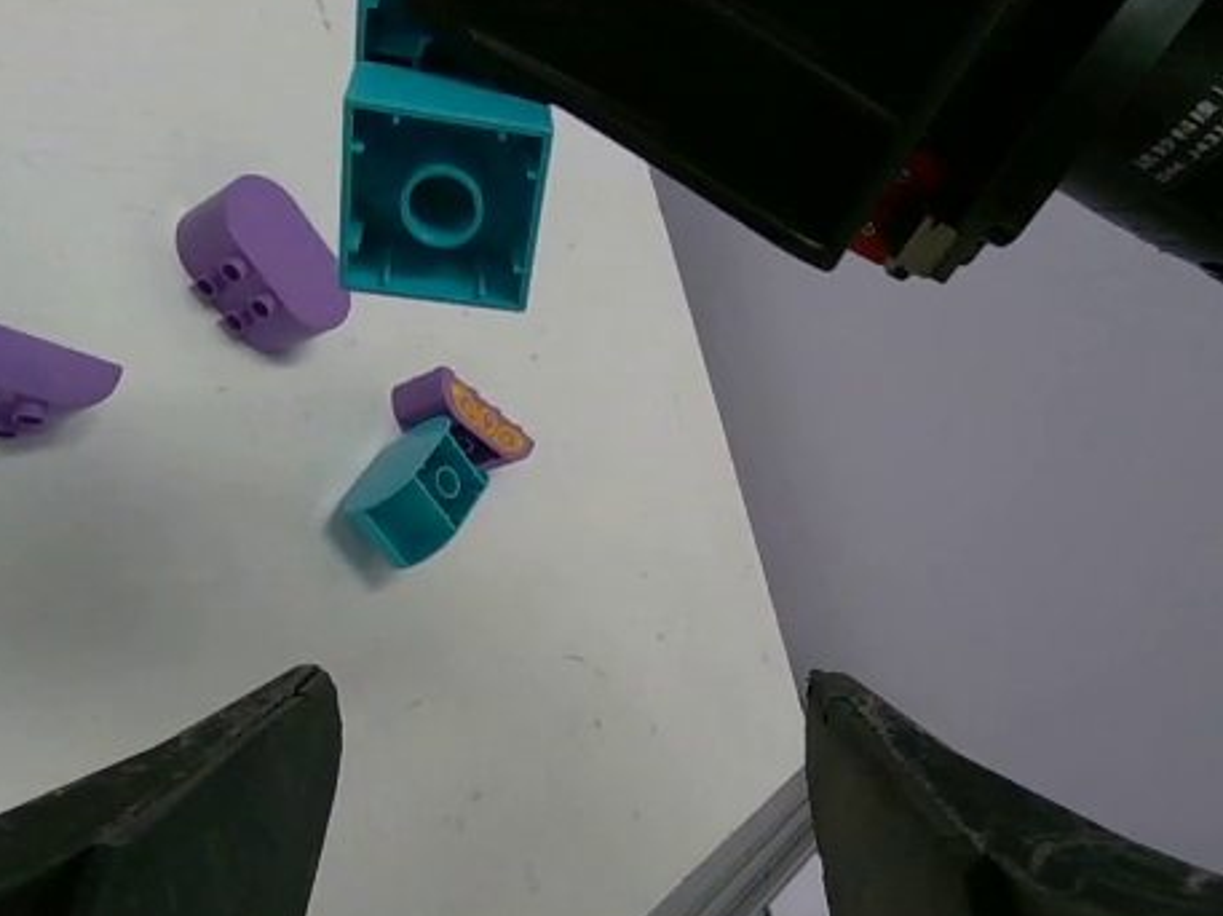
[request] Treated as a south-up map, would the purple half-round lego at (255, 255) lie to the south of the cyan lego at (416, 496)?
[reply] yes
[request] Which of the purple half-round lego at (255, 255) or the cyan lego at (416, 496) has the larger y coordinate if y increases upward in the image?
[reply] the purple half-round lego
[request] If the two vertical halves of the frame changed places, would the cyan lego at (416, 496) be found to the left of the centre line?
[reply] no
